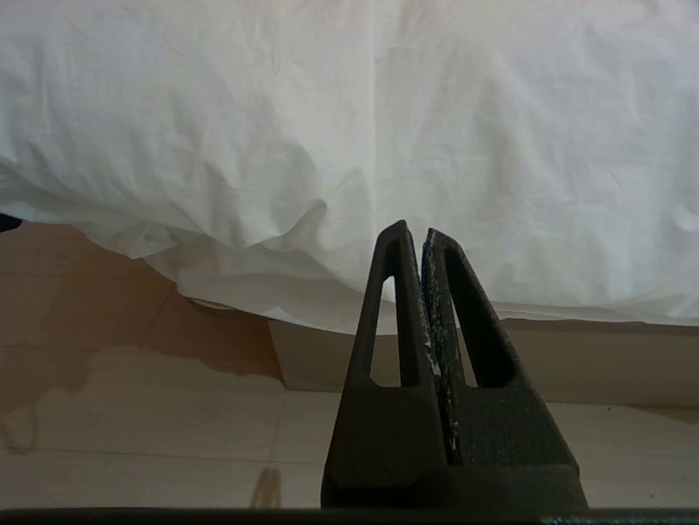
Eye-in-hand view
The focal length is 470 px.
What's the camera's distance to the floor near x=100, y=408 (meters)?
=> 0.835 m
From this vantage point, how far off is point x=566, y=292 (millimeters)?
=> 397 mm
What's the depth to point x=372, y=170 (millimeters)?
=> 370 mm
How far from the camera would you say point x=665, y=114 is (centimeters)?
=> 35.6 cm
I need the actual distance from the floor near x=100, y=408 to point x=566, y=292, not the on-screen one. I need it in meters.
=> 0.787 m
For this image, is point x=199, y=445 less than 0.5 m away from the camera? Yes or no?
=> no
